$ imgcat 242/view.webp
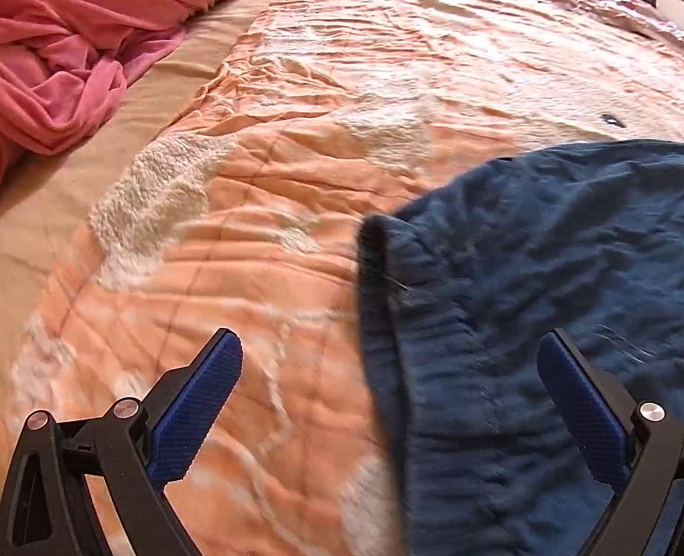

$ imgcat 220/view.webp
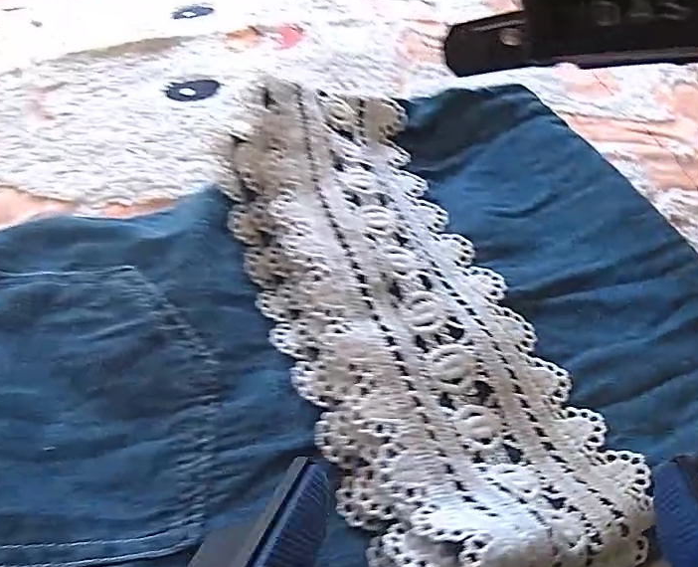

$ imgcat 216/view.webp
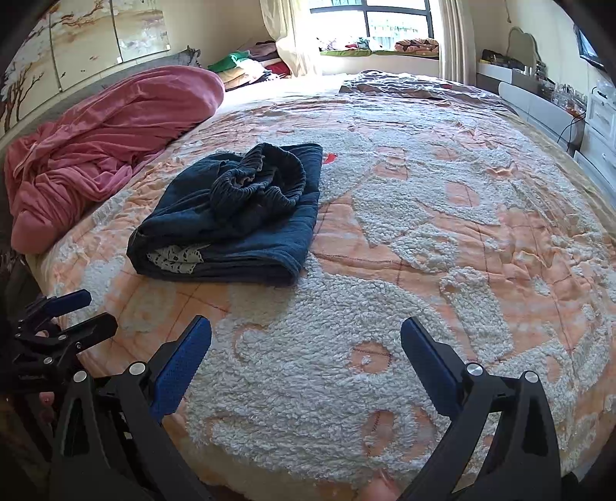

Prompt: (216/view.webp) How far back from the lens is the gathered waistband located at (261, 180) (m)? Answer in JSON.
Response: {"value_m": 0.222}

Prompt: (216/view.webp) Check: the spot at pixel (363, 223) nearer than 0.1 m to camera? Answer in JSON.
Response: {"value": false}

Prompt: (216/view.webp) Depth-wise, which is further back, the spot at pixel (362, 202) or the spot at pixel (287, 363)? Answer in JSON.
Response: {"value": "spot at pixel (362, 202)"}

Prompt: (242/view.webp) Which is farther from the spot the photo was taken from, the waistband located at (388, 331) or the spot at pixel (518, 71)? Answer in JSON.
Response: {"value": "spot at pixel (518, 71)"}

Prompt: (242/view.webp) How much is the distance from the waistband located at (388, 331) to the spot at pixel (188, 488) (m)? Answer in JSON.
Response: {"value_m": 0.119}

